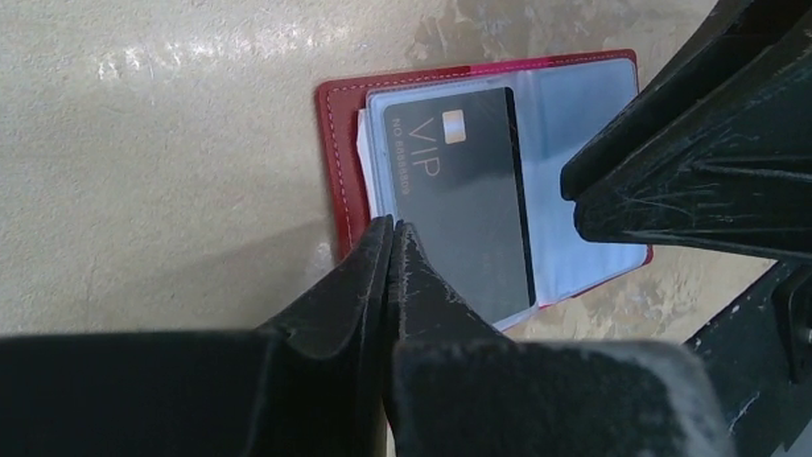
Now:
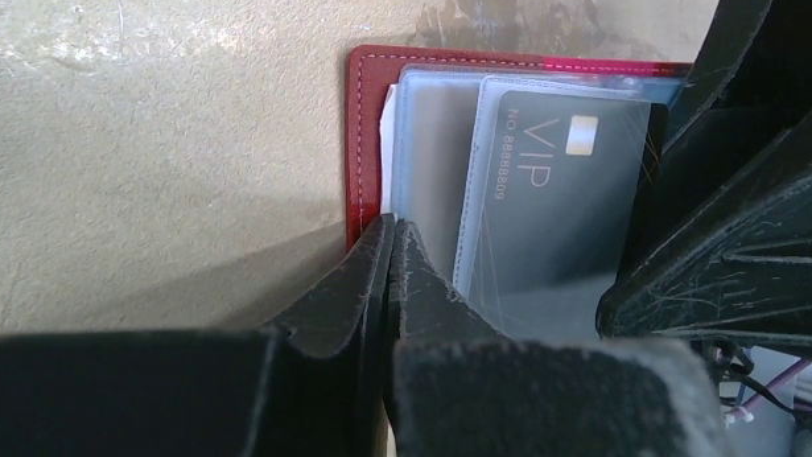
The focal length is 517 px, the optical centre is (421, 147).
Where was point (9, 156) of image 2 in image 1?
[80, 181]
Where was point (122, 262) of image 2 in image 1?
[168, 254]
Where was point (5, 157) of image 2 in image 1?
[78, 182]
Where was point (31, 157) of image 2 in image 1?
[95, 181]
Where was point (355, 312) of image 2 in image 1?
on the gripper
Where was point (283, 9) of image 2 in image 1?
[284, 42]
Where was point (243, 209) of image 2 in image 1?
[263, 209]
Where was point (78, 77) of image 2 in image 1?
[123, 118]
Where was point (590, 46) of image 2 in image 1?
[620, 27]
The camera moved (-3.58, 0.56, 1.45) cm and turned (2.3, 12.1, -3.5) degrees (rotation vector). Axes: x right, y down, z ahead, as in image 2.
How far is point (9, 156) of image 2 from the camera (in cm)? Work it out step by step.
Same point in image 1: (80, 181)
Lens distortion: small
With the camera's turn undone = (80, 181) rotated by (-2.3, -12.1, 3.5) degrees = (-109, 182)
Shift in x = -109 - 9 = -118 px
Pixels from centre = -109 - 421 = -530 px
Depth = (focal length * move right - pixels from centre * move ahead) / shift = (517 * (-3.58) - (-530) * 1.45) / (-118) = (-1850.86 - (-768.5)) / (-118) = -1082.36 / (-118) = 9.2 cm
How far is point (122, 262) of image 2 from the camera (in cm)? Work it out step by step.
Same point in image 1: (168, 254)
Lens distortion: small
With the camera's turn undone = (168, 254) rotated by (-2.3, -12.1, 3.5) degrees = (3, 271)
Shift in x = 3 - 122 = -119 px
Pixels from centre = 3 - 421 = -418 px
Depth = (focal length * move right - pixels from centre * move ahead) / shift = (517 * (-3.58) - (-418) * 1.45) / (-119) = (-1850.86 - (-606.1)) / (-119) = -1244.76 / (-119) = 10.5 cm
